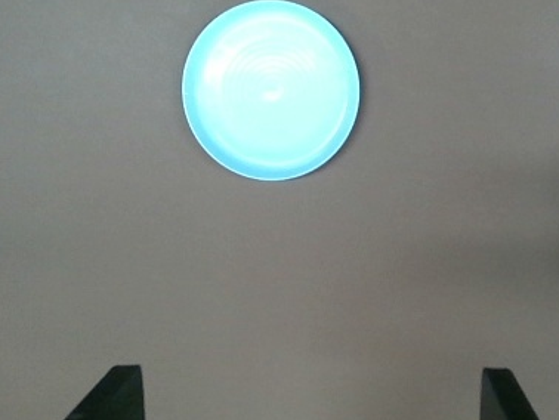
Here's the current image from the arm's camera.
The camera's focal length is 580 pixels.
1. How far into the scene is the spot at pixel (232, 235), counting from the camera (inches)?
25.4
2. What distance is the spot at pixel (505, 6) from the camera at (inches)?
21.8
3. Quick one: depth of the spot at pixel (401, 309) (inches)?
24.8
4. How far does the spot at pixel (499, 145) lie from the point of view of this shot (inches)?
22.8
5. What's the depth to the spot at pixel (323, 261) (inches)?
25.0
